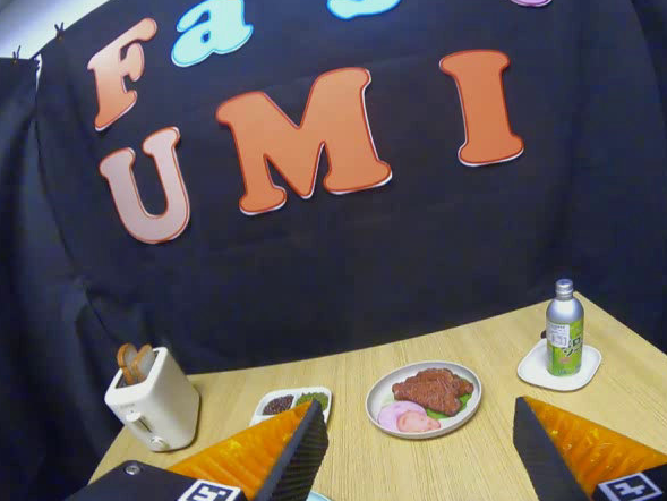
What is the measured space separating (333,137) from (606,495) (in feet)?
2.52

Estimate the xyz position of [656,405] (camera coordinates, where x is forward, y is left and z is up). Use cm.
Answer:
(33.8, -45.0, -26.7)

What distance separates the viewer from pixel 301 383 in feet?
2.42

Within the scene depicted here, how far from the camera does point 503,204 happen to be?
0.74 meters

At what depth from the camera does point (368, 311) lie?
2.799 feet

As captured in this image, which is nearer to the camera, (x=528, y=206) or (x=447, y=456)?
(x=447, y=456)

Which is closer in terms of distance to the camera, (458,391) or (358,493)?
(358,493)

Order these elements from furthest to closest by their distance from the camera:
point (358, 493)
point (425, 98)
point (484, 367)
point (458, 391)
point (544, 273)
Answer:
point (544, 273), point (425, 98), point (484, 367), point (458, 391), point (358, 493)

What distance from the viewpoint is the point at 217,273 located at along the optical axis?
0.87 m

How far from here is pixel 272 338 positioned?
910mm

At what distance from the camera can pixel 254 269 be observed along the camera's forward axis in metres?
0.86

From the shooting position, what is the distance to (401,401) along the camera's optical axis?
1.842 feet

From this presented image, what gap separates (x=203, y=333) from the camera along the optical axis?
939 millimetres

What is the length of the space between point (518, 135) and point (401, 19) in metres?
0.39

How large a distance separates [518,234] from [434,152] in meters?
0.28

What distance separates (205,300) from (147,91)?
2.009 feet

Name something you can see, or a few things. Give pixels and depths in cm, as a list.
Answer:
- white toaster [155,404]: 55.8 cm
- small divided dish [293,396]: 67.4 cm
- green bottle [564,329]: 44.5 cm

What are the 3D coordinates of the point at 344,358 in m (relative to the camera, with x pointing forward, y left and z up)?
(0.796, -0.018, -0.275)
